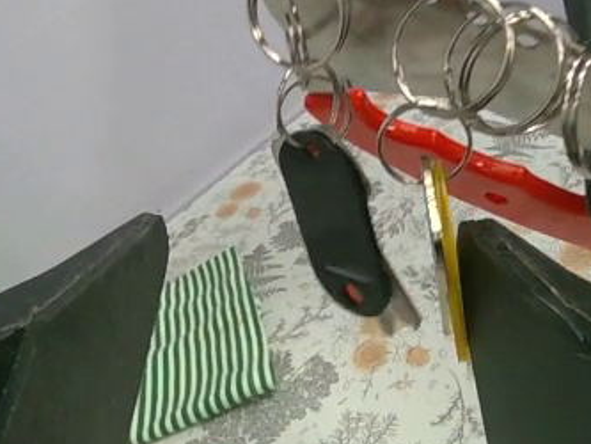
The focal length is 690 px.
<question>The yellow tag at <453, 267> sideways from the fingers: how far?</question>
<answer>Taken left-right from the claw, the yellow tag at <453, 267> is located 28 millimeters to the right.</answer>
